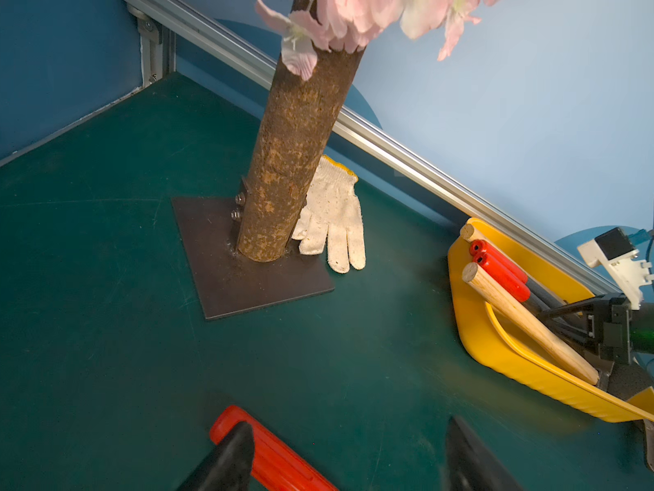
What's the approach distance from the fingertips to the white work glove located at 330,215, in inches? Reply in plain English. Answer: The fingertips would draw even with the white work glove located at 330,215 after a forward move of 12.3 in.
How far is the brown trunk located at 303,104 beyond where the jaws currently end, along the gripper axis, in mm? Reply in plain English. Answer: Counting only the direction the gripper points, the brown trunk located at 303,104 is ahead of the jaw tips by 149 mm.
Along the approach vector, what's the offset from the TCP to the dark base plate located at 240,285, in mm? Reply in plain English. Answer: The approach depth from the fingertips to the dark base plate located at 240,285 is about 170 mm.
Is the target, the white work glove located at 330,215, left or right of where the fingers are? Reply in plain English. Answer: From the hand's current position, the white work glove located at 330,215 is to the left.
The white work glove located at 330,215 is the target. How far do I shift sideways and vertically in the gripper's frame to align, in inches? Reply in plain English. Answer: The alignment correction needed for the white work glove located at 330,215 in the gripper frame is 1.0 in to the left and 1.1 in down.
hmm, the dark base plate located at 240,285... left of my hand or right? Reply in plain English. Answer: With respect to the fingers, the dark base plate located at 240,285 is located on the left.
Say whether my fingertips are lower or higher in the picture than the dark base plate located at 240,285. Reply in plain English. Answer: The fingertips are lower in the picture.
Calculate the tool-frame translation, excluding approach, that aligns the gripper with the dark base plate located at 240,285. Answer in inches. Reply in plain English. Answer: To line the gripper up with the dark base plate located at 240,285 in its own frame, it should move 4.2 in to the left and 1.9 in down.
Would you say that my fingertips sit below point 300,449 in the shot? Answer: No.
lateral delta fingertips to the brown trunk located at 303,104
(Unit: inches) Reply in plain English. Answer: The left/right displacement of the brown trunk located at 303,104 relative to the tool tip is 1.2 in to the left.
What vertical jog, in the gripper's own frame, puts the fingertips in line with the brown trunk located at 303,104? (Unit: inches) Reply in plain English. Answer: In the gripper frame, the vertical correction needed to align with the brown trunk located at 303,104 is 3.8 in up.
